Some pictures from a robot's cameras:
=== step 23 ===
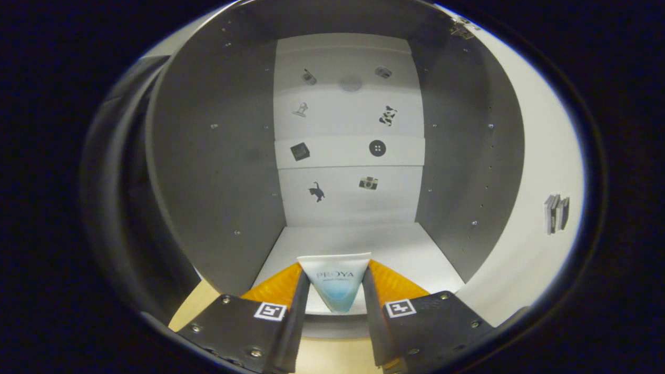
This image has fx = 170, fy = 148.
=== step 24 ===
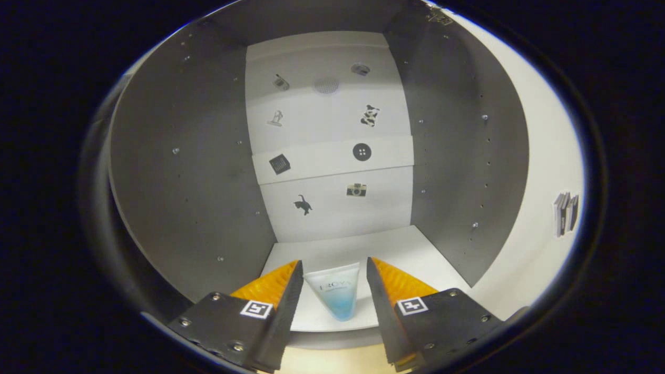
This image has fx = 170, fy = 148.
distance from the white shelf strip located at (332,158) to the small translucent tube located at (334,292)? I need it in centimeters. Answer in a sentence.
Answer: Measured in 3D, the distance from the white shelf strip located at (332,158) to the small translucent tube located at (334,292) is 28.4 cm.
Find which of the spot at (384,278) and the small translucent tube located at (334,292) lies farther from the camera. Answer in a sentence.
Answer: In this photo, of the spot at (384,278) and the small translucent tube located at (334,292), the more distant one is the small translucent tube located at (334,292).
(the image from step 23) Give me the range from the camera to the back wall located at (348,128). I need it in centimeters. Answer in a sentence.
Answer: Along the camera's viewing axis, the back wall located at (348,128) is 36.4 cm out.
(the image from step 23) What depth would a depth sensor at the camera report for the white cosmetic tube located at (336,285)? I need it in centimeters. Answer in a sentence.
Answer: The camera sees the white cosmetic tube located at (336,285) at a depth of 11.2 cm.
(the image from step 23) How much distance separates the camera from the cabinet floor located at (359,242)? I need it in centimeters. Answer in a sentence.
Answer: Looking through the camera, the cabinet floor located at (359,242) is about 34.6 cm away.
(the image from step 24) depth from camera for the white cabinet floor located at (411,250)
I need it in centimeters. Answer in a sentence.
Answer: In camera coordinates, the white cabinet floor located at (411,250) has a depth of 29.4 cm.
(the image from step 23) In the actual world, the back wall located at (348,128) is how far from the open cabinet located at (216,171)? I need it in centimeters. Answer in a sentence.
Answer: Going straight from the back wall located at (348,128) to the open cabinet located at (216,171) covers 28.7 cm.
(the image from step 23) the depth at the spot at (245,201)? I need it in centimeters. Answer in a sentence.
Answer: The spot at (245,201) has a depth from the camera of 25.0 cm.
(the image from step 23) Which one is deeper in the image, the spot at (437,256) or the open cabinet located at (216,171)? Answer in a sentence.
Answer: Between the open cabinet located at (216,171) and the spot at (437,256), the greater distance from the camera belongs to the spot at (437,256).
